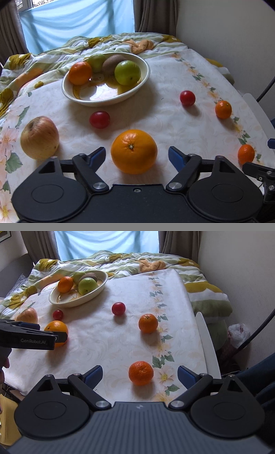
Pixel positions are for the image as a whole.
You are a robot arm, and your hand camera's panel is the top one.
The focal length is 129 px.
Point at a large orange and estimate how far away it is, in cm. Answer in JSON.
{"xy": [134, 151], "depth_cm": 13.1}
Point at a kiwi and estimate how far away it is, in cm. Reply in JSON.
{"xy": [112, 63], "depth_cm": 25.7}
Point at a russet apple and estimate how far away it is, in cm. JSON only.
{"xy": [39, 138], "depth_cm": 13.7}
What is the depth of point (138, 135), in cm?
14.0
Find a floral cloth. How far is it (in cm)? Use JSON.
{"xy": [172, 123], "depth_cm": 21.0}
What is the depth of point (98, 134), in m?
0.199
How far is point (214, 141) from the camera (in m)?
0.188
